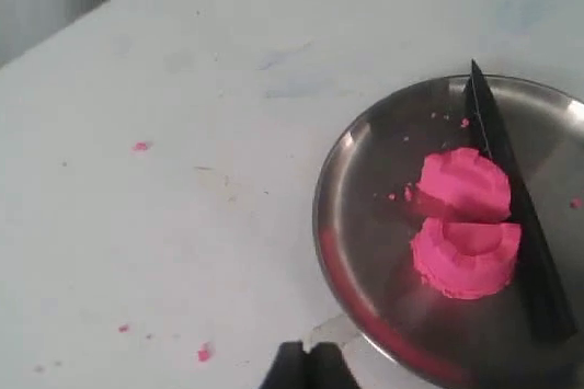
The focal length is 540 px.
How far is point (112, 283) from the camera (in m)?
0.410
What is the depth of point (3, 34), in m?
0.565
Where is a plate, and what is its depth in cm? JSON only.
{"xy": [474, 347], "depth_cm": 36.9}
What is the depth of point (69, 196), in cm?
44.5
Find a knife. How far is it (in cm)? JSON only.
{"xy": [552, 323], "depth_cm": 37.0}
